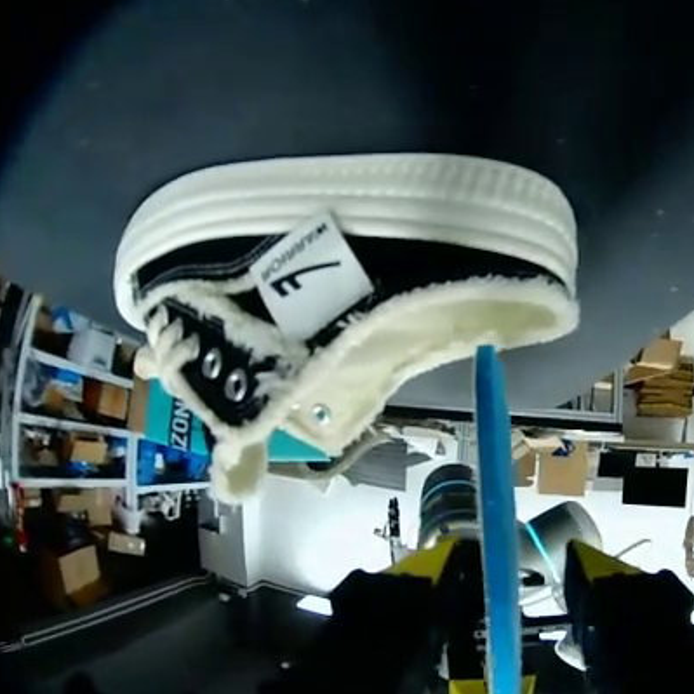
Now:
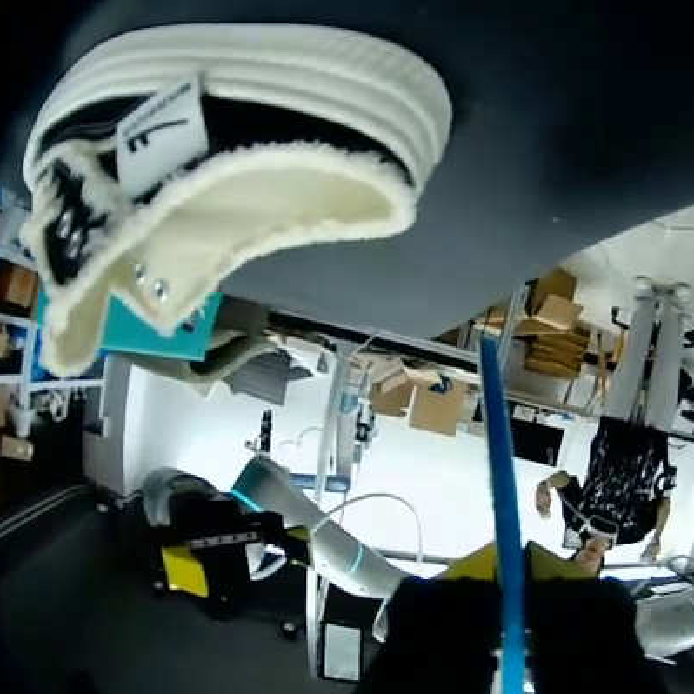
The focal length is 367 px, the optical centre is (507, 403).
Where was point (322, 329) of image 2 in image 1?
[438, 415]
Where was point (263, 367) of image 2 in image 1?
[379, 457]
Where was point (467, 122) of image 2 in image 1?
[584, 220]
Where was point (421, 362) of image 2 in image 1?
[541, 430]
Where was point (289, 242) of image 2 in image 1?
[451, 357]
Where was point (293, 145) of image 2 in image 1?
[468, 281]
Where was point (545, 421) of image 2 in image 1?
[667, 464]
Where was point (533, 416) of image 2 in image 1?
[654, 461]
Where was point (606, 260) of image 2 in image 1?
hidden
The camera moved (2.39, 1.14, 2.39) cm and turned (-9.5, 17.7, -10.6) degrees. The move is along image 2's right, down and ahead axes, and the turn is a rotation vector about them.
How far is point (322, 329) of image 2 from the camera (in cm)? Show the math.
In image 1: (438, 415)
Lens distortion: too large to triangulate
Depth by eye: about 122.4 cm
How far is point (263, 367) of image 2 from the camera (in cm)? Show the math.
In image 1: (379, 457)
Lens distortion: too large to triangulate
Depth by eye: about 247.5 cm
